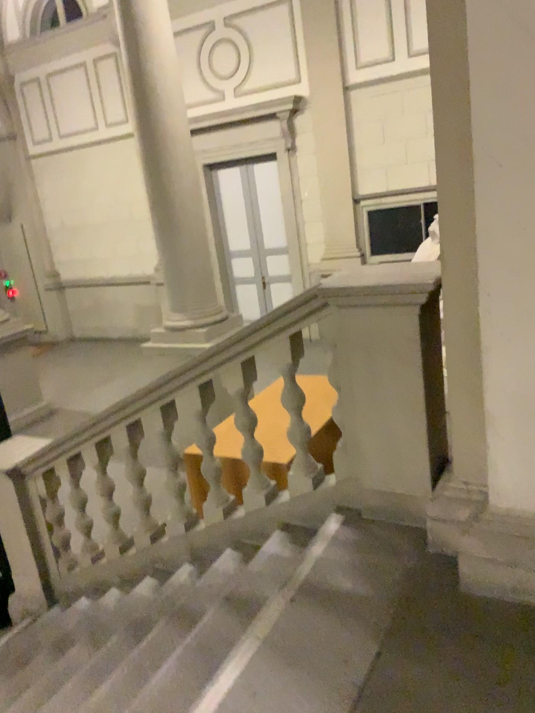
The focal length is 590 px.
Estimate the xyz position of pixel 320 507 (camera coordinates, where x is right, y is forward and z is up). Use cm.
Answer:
(25, 272, -72)

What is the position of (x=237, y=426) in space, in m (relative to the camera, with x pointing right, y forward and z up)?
(-0.14, 2.85, -0.37)

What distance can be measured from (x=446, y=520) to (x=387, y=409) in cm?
46

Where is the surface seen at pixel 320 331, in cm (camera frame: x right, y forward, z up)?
(22, 243, 7)

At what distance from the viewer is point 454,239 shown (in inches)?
76.3

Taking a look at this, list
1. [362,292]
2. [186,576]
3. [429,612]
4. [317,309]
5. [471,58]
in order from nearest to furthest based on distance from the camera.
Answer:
[471,58] < [429,612] < [362,292] < [317,309] < [186,576]

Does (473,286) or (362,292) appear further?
(362,292)

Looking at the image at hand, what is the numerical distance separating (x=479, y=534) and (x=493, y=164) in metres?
1.20

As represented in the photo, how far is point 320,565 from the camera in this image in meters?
2.29

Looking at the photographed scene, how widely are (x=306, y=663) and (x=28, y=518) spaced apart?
265 cm

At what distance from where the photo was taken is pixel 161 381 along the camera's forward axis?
9.82 ft

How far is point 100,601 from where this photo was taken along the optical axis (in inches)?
132

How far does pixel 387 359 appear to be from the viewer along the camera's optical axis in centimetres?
228

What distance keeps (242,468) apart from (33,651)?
1.50 metres

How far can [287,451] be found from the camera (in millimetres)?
3871

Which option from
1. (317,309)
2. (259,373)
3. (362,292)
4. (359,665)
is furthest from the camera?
(259,373)

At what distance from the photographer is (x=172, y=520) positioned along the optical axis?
11.7ft

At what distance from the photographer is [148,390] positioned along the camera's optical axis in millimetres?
3023

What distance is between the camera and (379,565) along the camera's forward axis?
7.32 feet

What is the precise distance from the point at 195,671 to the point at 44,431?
267cm

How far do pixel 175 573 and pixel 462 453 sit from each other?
5.98 feet

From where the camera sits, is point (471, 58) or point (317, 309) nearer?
point (471, 58)

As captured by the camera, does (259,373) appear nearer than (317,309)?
No
